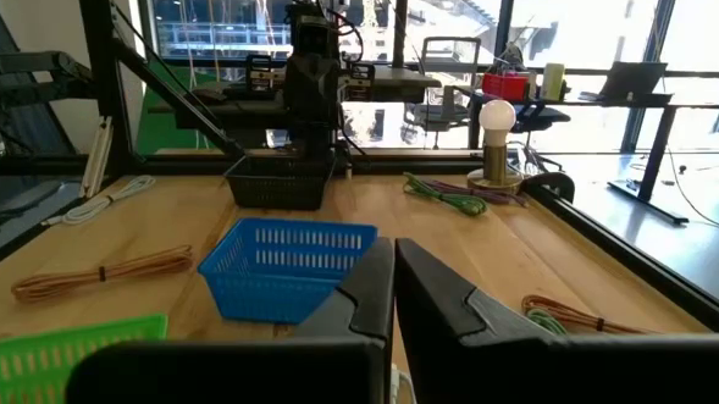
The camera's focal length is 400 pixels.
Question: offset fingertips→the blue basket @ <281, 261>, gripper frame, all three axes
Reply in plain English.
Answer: 10 centimetres left, 18 centimetres down and 29 centimetres forward to get there.

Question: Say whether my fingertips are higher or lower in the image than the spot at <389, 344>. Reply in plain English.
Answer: The fingertips are higher in the image.

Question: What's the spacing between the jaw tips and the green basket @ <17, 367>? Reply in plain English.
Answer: roughly 29 centimetres

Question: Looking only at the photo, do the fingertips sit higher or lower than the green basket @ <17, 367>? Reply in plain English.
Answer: The fingertips are higher in the photo.

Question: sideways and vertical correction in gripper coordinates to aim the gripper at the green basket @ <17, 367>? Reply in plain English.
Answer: Aligning the claw with the green basket @ <17, 367> in the gripper's own frame takes 23 centimetres left and 14 centimetres down.

